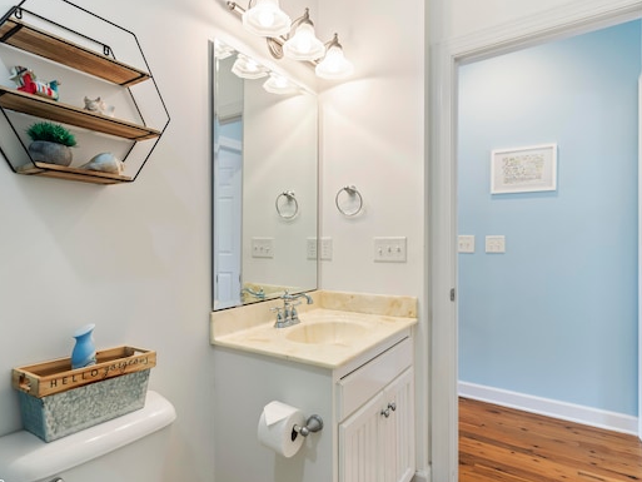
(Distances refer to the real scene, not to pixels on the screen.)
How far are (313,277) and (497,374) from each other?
67.1 inches

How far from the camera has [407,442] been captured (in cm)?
169

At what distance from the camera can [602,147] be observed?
2472mm

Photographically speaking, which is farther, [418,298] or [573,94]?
[573,94]

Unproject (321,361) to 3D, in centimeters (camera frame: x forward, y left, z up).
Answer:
(118, 0, -37)

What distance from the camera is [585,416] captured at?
254 cm

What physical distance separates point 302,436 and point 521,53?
2811 millimetres

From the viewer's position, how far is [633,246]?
239 cm

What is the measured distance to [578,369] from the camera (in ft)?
8.40

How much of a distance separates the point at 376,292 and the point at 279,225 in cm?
57

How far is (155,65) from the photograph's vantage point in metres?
1.23

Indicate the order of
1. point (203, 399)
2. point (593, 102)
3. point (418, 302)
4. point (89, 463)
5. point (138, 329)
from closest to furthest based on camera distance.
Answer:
1. point (89, 463)
2. point (138, 329)
3. point (203, 399)
4. point (418, 302)
5. point (593, 102)

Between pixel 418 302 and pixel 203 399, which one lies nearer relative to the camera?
pixel 203 399

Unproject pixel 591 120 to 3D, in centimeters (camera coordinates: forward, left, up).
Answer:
(250, -166, 74)

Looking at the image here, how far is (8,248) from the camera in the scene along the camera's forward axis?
0.88 meters

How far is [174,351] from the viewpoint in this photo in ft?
4.17

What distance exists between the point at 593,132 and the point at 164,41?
2.52 metres

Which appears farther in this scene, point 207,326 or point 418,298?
point 418,298

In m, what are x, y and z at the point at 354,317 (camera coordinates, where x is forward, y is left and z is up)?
(1.85, -0.16, -0.36)

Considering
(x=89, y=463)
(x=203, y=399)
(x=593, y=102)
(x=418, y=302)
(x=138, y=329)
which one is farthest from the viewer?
(x=593, y=102)

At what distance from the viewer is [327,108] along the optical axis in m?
2.06

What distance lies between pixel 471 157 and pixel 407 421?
6.46ft

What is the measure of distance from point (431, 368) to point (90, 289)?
1.49 meters
